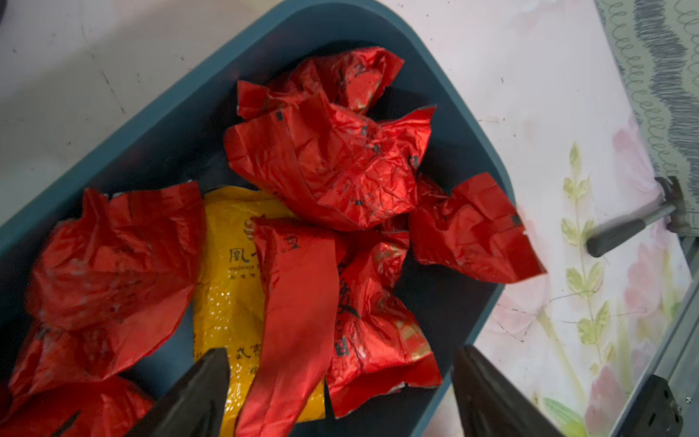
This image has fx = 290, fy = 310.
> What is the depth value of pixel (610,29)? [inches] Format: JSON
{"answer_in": 14.2}
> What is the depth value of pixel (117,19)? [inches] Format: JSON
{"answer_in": 5.4}
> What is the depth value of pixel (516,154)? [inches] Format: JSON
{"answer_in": 10.1}
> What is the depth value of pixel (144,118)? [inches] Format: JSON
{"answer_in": 3.5}
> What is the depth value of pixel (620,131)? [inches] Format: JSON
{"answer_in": 12.5}
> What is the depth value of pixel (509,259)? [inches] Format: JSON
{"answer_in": 4.8}
